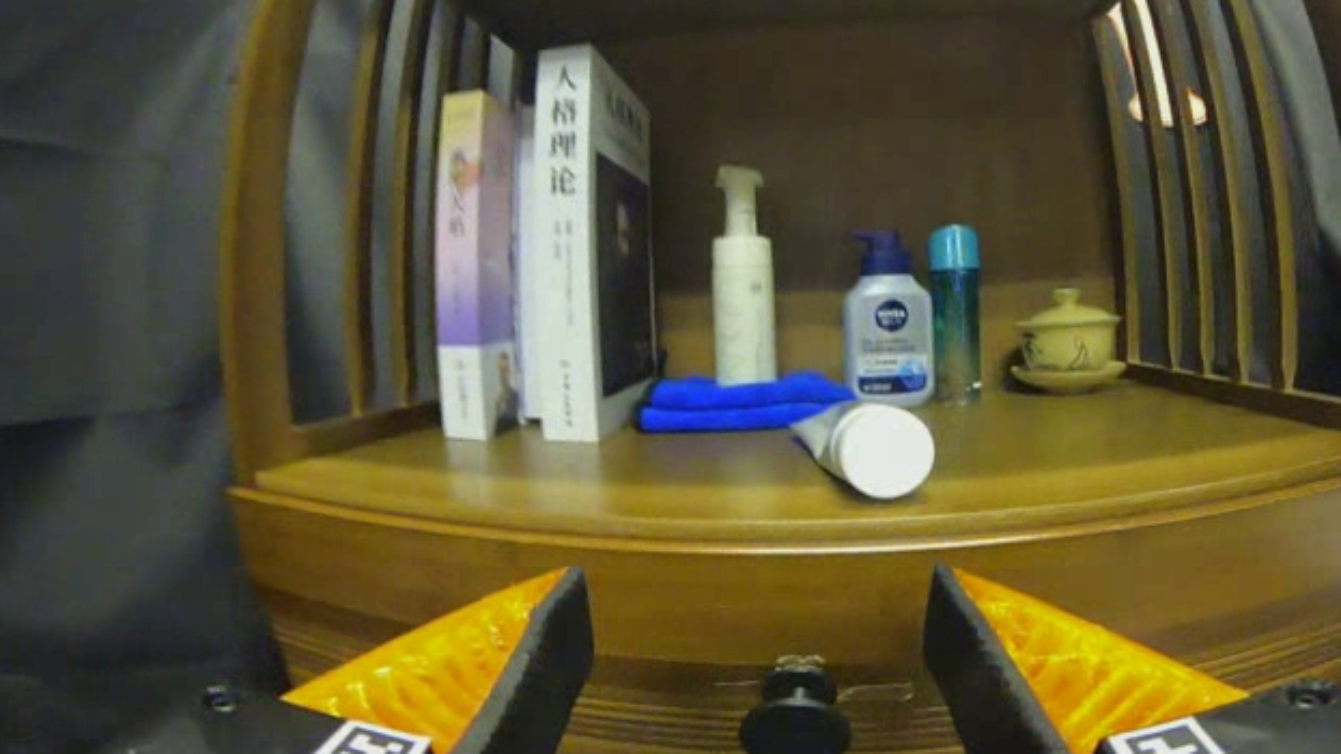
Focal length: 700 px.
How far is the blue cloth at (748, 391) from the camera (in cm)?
43.2
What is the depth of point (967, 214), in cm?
58.1
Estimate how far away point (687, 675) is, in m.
0.23
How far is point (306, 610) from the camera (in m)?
0.25
